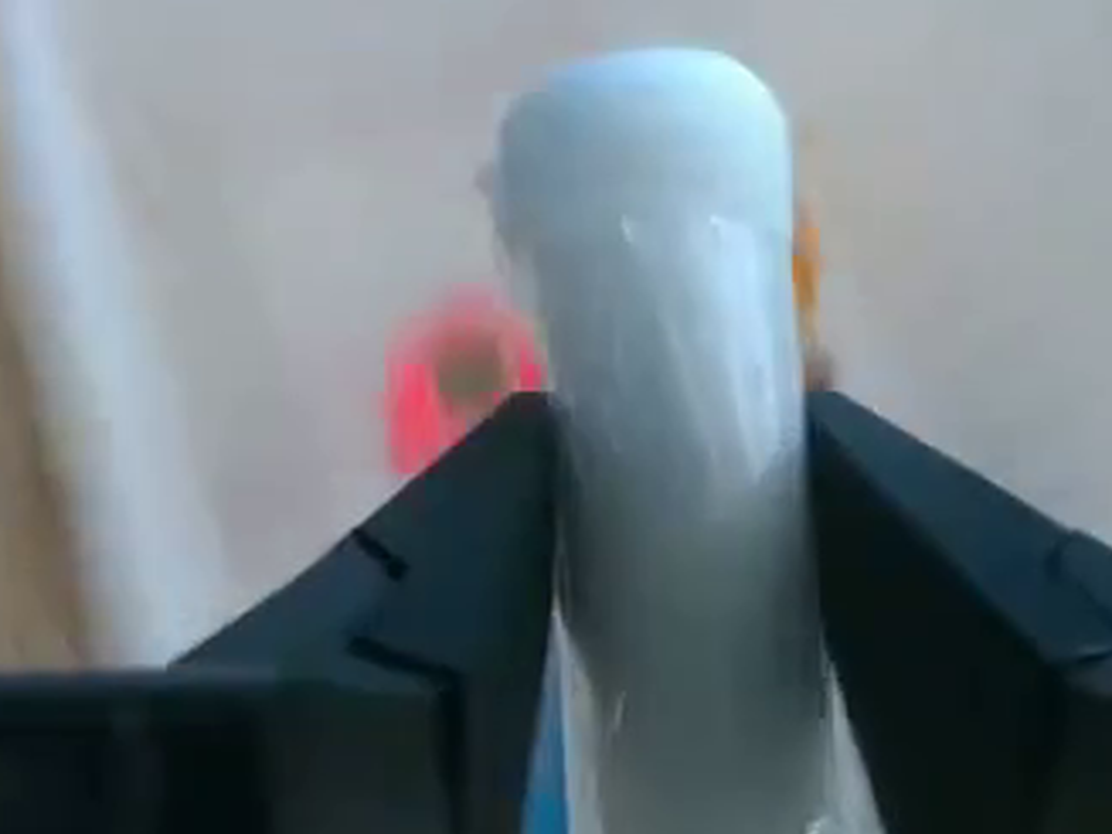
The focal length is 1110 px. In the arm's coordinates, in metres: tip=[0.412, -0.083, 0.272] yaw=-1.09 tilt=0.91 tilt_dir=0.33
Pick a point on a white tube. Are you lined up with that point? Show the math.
White tube: at (654, 301)
Spot straight below the gripper: (703, 460)
Error right in the image ≈ -0.010 m
Error up in the image ≈ 0.006 m
Image right, in the arm's axes = (cos(yaw), sin(yaw)) = (cos(-1.09), sin(-1.09)) = (0.462, -0.887)
Image up, in the arm's axes = (-sin(yaw), cos(yaw)) = (0.887, 0.462)
Move = error right × image right + error up × image up = -0.010 × (0.462, -0.887) + 0.006 × (0.887, 0.462) = (0.001, 0.012) m
Target = tip + move = (0.412, -0.083) + (0.001, 0.012) = (0.413, -0.071) m
Length of the move = √(0.001² + 0.012²) = 0.012 m
Lined up (within 0.02 m)? 0.012 < 0.02, so yes
